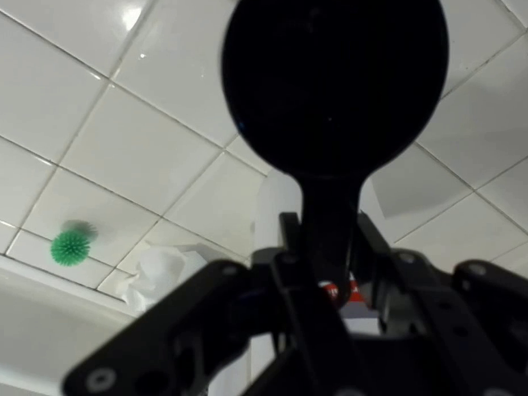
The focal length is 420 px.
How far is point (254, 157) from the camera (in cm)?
38.5
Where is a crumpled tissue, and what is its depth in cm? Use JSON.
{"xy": [161, 271], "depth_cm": 45.7}
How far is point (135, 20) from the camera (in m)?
0.301
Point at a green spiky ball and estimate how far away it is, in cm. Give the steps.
Pixel: (71, 248)
Endpoints: (69, 230), (69, 265)
Size in the image = 265 − 230 = 35 px
Physical size ≈ 3.7 cm
Depth = focal length × physical size ÷ size in the image = 420 × 3.7 ÷ 35 = 44.4 cm
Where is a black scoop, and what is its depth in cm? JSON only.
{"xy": [335, 83], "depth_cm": 15.4}
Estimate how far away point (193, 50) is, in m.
0.316
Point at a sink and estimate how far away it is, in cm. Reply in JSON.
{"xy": [0, 305], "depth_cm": 67.0}
